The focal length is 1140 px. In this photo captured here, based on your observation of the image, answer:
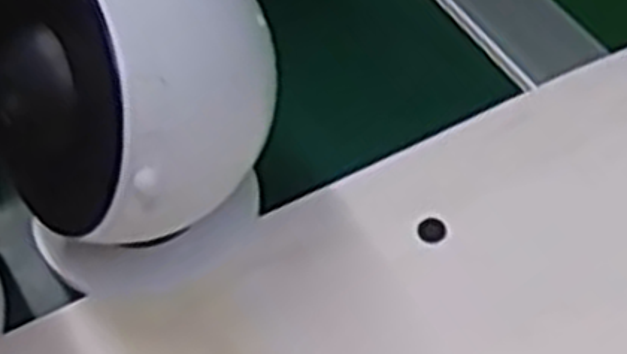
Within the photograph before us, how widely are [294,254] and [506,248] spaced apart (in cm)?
7.6

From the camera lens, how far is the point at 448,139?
0.448m

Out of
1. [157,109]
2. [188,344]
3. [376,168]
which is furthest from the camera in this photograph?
[376,168]

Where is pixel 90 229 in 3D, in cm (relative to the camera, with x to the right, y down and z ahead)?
(-7.1, 1.7, 35.9)

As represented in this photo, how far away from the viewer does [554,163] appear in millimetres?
433

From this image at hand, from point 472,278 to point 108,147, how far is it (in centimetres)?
14.0

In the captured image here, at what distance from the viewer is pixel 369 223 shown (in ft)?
1.371

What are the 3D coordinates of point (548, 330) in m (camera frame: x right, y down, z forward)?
(0.079, 0.052, 0.388)

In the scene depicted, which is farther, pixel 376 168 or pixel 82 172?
pixel 376 168

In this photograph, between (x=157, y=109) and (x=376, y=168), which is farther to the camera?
(x=376, y=168)

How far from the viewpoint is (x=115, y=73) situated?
331mm

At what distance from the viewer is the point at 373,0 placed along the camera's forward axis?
478 millimetres

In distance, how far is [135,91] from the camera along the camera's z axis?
1.078 ft

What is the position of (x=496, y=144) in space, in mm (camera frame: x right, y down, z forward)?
(70, -13, 443)

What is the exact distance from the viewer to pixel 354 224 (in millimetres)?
418

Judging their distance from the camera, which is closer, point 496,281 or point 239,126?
point 239,126

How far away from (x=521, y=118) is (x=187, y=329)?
15.6 cm

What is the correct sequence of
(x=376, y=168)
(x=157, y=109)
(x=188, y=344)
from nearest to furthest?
(x=157, y=109), (x=188, y=344), (x=376, y=168)

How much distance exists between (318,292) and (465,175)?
0.076m

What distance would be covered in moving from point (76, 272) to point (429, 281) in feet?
0.420

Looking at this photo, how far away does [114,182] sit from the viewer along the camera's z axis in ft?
1.121

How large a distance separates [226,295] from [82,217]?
0.229 feet

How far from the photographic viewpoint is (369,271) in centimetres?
40.6
